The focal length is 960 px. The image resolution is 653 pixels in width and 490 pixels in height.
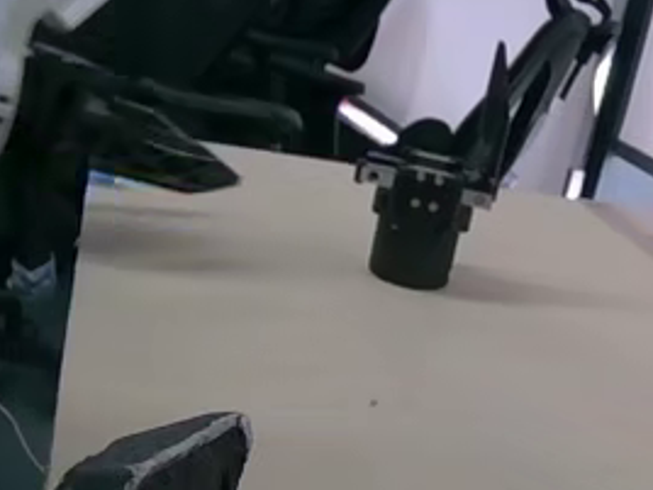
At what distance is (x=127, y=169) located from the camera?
0.533m

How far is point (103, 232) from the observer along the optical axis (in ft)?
1.627

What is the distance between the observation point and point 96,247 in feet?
1.568

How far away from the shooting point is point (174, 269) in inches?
18.63

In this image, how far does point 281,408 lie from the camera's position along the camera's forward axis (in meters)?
0.370

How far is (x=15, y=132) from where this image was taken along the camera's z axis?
50.2 centimetres

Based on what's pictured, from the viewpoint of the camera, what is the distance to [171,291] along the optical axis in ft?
1.474
